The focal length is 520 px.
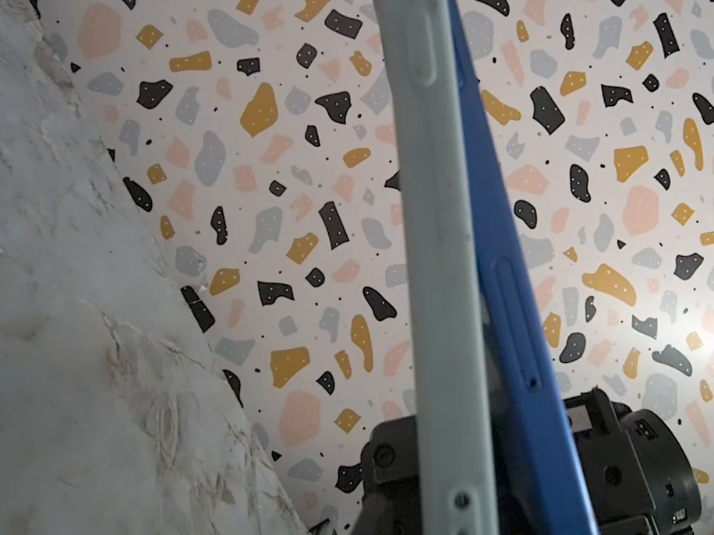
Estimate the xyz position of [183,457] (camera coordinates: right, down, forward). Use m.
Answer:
(-0.137, 0.145, 0.471)

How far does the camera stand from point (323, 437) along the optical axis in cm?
67.5

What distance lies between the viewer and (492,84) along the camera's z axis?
64.7cm

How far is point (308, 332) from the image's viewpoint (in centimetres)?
67.2

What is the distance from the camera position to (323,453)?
0.675 meters

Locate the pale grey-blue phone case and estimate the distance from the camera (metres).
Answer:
[438,225], 0.076 metres

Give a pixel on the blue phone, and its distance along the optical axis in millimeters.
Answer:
[517, 307], 77 millimeters

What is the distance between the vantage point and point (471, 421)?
76 millimetres

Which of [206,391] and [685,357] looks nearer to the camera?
[206,391]

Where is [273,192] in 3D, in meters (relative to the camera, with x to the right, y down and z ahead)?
(-0.097, -0.088, 0.670)

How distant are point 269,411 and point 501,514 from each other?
61.7 centimetres

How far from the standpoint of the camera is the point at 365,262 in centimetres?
66.6

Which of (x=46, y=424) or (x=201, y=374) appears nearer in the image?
(x=46, y=424)

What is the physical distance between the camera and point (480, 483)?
76mm

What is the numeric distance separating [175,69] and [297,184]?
19.5 cm

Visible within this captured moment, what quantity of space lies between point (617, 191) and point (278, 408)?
0.503 m

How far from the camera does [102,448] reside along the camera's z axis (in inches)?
15.51

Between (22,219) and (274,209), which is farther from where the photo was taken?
(274,209)

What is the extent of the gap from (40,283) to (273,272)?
0.285m
